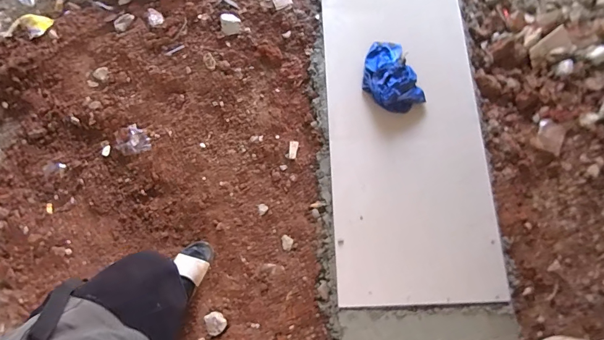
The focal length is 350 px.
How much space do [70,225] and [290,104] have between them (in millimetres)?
910

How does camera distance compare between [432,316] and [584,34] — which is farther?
[584,34]

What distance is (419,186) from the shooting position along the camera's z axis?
130.2 centimetres

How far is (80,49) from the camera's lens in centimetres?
142.6

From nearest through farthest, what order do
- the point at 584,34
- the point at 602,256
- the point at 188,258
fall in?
the point at 188,258, the point at 602,256, the point at 584,34

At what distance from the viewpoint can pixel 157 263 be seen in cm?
79.0

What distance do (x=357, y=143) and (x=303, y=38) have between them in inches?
20.47

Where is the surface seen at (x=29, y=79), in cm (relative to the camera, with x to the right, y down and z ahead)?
(-105.3, -35.0, 136.6)

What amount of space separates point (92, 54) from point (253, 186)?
852 millimetres

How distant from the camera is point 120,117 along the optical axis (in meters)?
1.346

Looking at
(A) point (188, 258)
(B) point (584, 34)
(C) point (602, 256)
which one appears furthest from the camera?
(B) point (584, 34)

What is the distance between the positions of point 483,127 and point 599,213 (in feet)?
1.738

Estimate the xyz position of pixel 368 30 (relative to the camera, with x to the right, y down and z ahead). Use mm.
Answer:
(276, -579, 1465)

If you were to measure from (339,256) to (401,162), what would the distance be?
1.390ft

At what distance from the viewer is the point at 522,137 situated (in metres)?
1.410

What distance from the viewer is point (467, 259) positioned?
124.8 centimetres

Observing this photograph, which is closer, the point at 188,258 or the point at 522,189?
the point at 188,258

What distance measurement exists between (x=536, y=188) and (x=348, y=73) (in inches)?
33.48

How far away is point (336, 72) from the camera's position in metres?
1.431

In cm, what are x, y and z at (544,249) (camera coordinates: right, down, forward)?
(89.3, 29.2, 130.0)

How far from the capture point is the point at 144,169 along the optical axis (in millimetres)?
1310

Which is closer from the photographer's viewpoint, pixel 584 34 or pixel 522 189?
pixel 522 189

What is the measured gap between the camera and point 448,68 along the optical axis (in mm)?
1406
